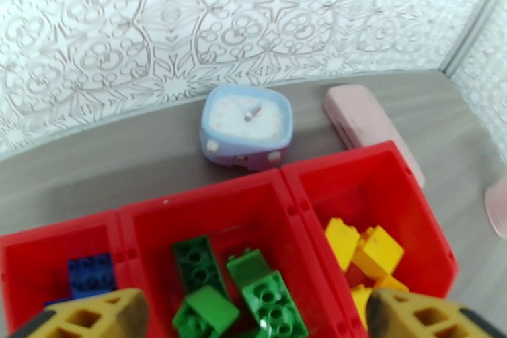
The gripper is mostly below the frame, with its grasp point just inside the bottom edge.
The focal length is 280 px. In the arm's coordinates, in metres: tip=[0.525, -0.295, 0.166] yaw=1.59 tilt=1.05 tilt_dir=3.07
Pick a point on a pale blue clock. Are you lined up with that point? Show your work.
Pale blue clock: pixel (246, 125)
Where the gripper would land if lowered vertically: (232, 321)
Error right in the image ≈ 0.010 m
Error up in the image ≈ 0.183 m
Image right, in the arm's axes = (cos(yaw), sin(yaw)) = (cos(1.59), sin(1.59)) = (-0.019, 1.000)
Image up, in the arm's axes = (-sin(yaw), cos(yaw)) = (-1.000, -0.019)
Move = error right * image right + error up * image up = 0.010 * (-0.019, 1.000) + 0.183 * (-1.000, -0.019) = (-0.183, 0.007) m
Goal = tip + move = (0.525, -0.295) + (-0.183, 0.007) = (0.342, -0.288) m
Length of the move = sqrt((-0.183)^2 + 0.007^2) = 0.183 m
Lined up (within 0.02 m)? 0.183 >= 0.02, so no
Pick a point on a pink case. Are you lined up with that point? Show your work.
Pink case: pixel (366, 121)
Where the gripper would land if lowered vertically: (232, 321)
Error right in the image ≈ 0.154 m
Error up in the image ≈ 0.212 m
Image right, in the arm's axes = (cos(yaw), sin(yaw)) = (cos(1.59), sin(1.59)) = (-0.019, 1.000)
Image up, in the arm's axes = (-sin(yaw), cos(yaw)) = (-1.000, -0.019)
Move = error right * image right + error up * image up = 0.154 * (-0.019, 1.000) + 0.212 * (-1.000, -0.019) = (-0.215, 0.150) m
Goal = tip + move = (0.525, -0.295) + (-0.215, 0.150) = (0.310, -0.145) m
Length of the move = sqrt((-0.215)^2 + 0.150^2) = 0.262 m
Lined up (within 0.02 m)? 0.262 >= 0.02, so no
